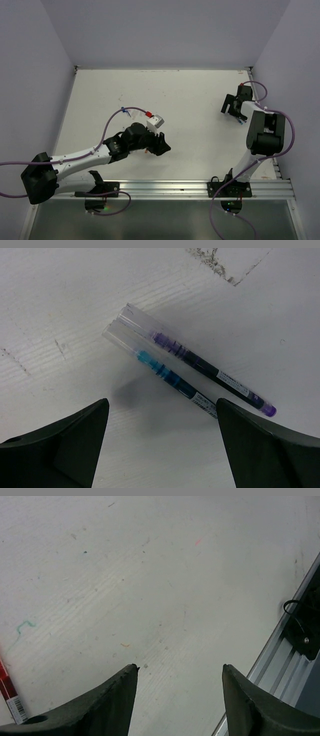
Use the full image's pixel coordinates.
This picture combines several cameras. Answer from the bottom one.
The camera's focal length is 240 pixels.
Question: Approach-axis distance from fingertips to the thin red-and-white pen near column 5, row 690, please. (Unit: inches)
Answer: 0.6 in

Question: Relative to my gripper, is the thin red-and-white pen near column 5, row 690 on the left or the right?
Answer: left

